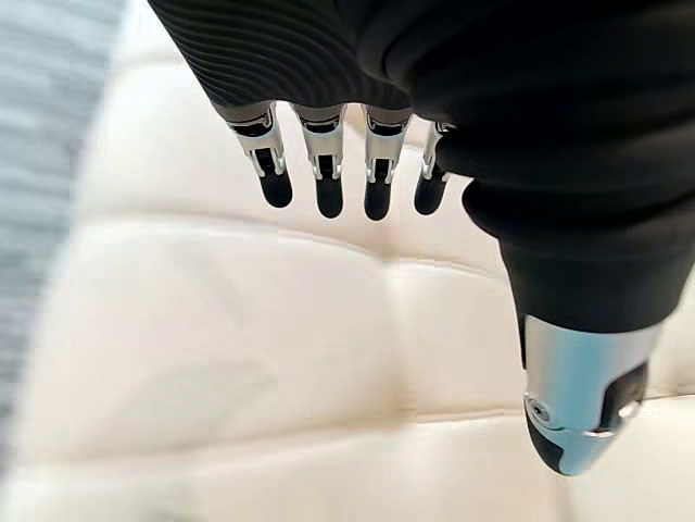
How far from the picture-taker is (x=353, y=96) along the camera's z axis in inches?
3.29

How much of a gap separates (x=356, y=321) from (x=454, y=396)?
0.149 m

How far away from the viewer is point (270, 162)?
146mm

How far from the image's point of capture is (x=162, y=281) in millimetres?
259

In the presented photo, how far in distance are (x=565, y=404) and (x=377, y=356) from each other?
25.8 cm

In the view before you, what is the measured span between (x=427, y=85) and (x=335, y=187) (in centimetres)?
12.6

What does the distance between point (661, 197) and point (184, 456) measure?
0.887 ft

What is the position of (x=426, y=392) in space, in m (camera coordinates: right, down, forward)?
(0.076, 0.120, 0.362)

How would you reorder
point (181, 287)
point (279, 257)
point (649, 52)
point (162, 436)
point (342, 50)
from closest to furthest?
point (649, 52) < point (342, 50) < point (162, 436) < point (181, 287) < point (279, 257)

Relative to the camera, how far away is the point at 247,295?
28.4 cm

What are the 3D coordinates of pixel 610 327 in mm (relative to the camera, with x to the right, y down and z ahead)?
(50, 9, 67)

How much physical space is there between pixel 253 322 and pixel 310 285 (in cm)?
6.5

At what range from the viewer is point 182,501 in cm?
21.6

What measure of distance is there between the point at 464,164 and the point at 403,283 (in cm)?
33.8

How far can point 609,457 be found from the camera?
0.445 meters

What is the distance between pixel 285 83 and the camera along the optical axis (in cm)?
8.0

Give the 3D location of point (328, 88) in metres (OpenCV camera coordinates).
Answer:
(-0.006, -0.045, 0.081)

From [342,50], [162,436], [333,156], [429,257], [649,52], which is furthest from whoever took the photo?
[429,257]

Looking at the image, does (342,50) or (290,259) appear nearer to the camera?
(342,50)

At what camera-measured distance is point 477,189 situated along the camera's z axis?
66 mm

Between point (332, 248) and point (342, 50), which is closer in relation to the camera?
point (342, 50)

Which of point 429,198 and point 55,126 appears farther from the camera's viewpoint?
point 55,126

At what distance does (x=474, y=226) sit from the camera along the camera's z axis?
1.683 feet
